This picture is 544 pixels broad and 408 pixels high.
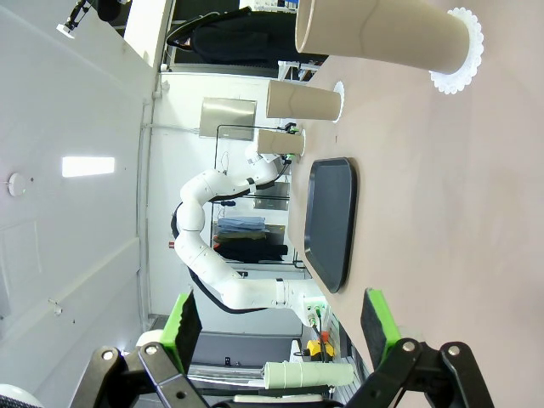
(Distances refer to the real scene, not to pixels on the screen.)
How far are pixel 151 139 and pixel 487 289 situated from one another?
4.53 metres

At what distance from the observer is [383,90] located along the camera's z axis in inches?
16.55

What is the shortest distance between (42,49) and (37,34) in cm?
13.9

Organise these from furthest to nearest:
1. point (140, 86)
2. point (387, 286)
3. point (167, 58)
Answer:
point (167, 58) → point (140, 86) → point (387, 286)

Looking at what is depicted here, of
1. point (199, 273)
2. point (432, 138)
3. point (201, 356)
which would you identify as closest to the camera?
point (432, 138)

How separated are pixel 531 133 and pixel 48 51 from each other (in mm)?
2562

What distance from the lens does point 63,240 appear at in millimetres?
2167

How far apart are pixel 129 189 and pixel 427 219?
3923 millimetres

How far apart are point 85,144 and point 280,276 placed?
313.9 cm

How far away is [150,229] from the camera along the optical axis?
4279 mm

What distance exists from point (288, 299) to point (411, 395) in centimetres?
81.0

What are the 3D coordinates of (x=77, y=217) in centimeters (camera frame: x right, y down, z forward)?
(-181.3, 4.3, 241.1)

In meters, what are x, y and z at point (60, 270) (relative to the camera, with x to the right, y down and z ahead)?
(-1.813, 0.489, 2.118)

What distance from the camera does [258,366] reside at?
492.9 centimetres

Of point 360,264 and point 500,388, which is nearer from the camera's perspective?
point 500,388

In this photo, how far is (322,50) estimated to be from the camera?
0.24 meters

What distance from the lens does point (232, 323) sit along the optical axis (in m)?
4.48

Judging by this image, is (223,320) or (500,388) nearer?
(500,388)

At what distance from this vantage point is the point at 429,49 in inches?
8.90

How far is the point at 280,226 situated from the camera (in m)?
4.41

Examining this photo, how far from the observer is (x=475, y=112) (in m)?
0.23

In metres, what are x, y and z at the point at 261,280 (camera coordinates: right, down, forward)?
(-0.056, 0.243, 1.094)

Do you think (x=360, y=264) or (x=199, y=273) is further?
(x=199, y=273)
